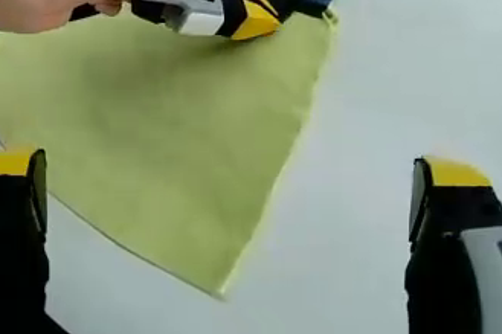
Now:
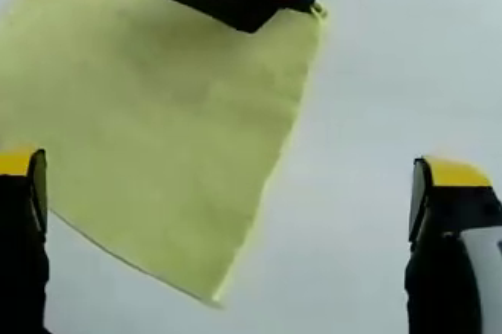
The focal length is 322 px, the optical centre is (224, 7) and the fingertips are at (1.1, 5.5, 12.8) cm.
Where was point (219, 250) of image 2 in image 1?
[226, 246]
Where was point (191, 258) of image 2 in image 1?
[197, 253]
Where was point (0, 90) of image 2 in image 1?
[8, 78]
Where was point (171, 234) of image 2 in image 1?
[179, 229]
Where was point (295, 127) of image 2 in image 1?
[304, 130]
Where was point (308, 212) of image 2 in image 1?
[314, 212]
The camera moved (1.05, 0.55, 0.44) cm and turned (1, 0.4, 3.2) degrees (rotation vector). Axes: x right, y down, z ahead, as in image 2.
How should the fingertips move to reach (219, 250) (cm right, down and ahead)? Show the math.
Match in image 1: (226, 246)
Lens distortion: too large to triangulate
Depth by eye ≈ 14.3 cm
Right of the camera ≈ -0.3 cm
Down from the camera ≈ 13.7 cm
From the fingertips = (right, down, depth) - fingertips = (-0.3, 13.7, 14.3) - (1.1, 5.5, 12.8) = (-1.4, 8.2, 1.5) cm
Between the fingers? no
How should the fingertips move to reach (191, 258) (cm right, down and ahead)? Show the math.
Match in image 1: (197, 253)
Lens distortion: too large to triangulate
Depth by eye ≈ 14.0 cm
Right of the camera ≈ -1.9 cm
Down from the camera ≈ 14.2 cm
From the fingertips = (right, down, depth) - fingertips = (-1.9, 14.2, 14.0) - (1.1, 5.5, 12.8) = (-3.0, 8.7, 1.2) cm
Between the fingers? no
